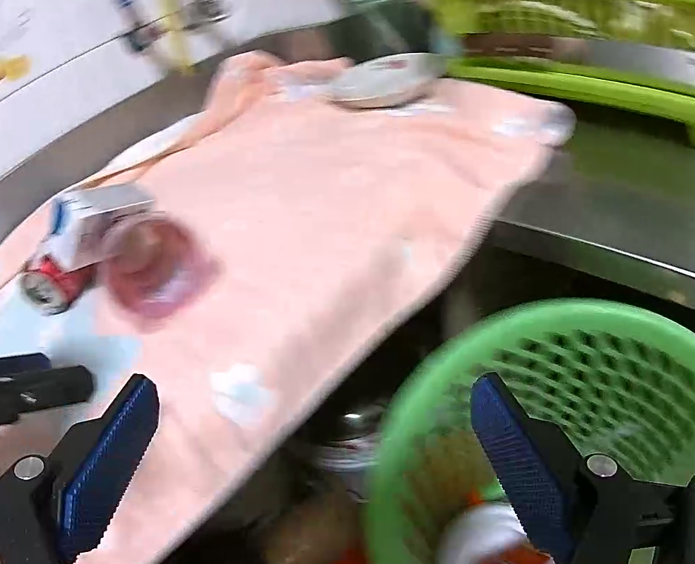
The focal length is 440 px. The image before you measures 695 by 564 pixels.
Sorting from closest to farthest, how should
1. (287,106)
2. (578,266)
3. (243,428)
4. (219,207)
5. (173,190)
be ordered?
(243,428) → (578,266) → (219,207) → (173,190) → (287,106)

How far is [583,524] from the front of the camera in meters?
0.06

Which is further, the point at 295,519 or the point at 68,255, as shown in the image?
the point at 295,519

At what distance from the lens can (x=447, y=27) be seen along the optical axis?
468 millimetres

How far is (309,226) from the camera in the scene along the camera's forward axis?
0.38 m

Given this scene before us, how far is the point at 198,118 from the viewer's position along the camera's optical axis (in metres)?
0.66

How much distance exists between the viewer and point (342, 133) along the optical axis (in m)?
0.52

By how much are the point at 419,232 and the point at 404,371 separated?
383 mm

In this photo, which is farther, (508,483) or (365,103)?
(365,103)

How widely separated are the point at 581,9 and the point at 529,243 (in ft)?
0.89

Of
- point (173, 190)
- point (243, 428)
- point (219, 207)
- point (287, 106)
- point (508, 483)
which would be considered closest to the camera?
point (508, 483)

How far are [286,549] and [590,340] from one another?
24.70 inches

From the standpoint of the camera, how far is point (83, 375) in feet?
0.59

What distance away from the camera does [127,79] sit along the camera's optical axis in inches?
23.66

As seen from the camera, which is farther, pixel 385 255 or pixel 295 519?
pixel 295 519

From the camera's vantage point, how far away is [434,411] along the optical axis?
28.2 cm

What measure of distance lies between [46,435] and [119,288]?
0.438ft

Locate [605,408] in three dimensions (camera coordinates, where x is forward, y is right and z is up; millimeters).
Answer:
(320, 226, -111)

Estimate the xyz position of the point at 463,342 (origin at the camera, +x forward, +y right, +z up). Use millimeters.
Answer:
(292, 80, -42)

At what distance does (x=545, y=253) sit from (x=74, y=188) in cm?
61.7

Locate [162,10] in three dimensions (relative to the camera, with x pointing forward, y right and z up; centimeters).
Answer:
(58.8, -30.9, 46.3)

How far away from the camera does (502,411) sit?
0.316ft

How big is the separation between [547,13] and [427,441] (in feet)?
1.44
